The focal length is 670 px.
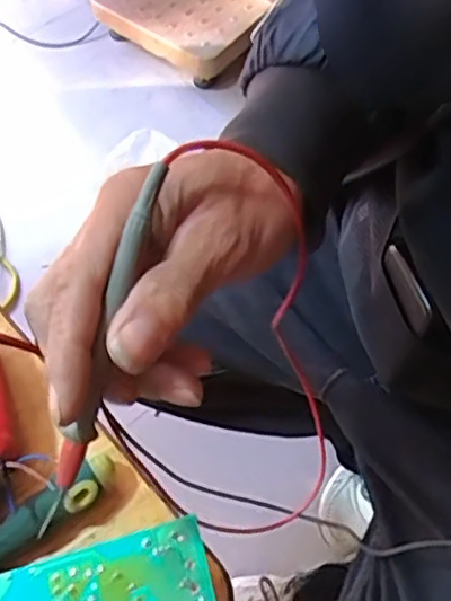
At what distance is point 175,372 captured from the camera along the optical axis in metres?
0.287

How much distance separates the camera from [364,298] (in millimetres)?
478

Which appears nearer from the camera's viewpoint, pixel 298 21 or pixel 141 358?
pixel 141 358

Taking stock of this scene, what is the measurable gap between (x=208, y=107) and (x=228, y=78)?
69 mm

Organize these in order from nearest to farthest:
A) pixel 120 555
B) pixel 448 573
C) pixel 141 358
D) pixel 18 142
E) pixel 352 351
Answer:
1. pixel 141 358
2. pixel 120 555
3. pixel 448 573
4. pixel 352 351
5. pixel 18 142

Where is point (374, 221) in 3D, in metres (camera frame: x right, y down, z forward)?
(0.105, -0.056, 0.468)

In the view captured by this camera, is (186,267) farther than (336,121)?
No

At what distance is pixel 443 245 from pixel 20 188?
3.234 feet

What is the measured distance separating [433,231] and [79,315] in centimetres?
21.5

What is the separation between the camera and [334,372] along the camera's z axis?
52.6 centimetres

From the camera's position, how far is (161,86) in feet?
4.123

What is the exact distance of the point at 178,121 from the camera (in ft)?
4.041

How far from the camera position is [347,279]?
0.488 m

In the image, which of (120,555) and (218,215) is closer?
(218,215)

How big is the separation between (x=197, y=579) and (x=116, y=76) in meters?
1.128

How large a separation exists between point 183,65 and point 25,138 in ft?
1.067

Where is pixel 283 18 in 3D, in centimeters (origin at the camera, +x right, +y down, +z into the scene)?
(3.0, -14.8, 33.7)

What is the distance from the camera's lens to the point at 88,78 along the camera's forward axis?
1.278m

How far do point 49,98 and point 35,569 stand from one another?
110.5 cm

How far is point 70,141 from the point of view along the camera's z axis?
125.0cm

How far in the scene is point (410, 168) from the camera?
390 mm

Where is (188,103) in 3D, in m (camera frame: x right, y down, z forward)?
(-0.070, -0.373, 1.236)

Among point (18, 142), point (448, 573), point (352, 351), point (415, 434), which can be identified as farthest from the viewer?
point (18, 142)
